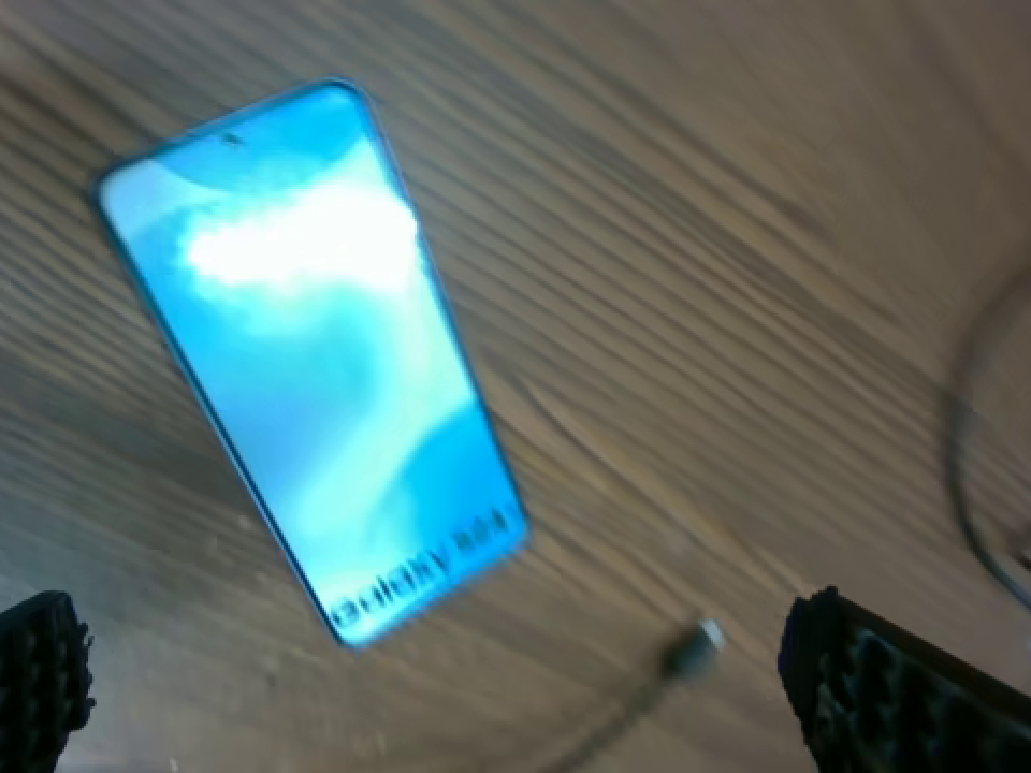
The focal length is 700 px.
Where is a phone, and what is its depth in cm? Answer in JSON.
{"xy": [258, 215], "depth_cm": 18.3}
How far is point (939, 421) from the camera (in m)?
0.330
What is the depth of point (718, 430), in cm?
27.5
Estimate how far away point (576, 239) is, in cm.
23.3
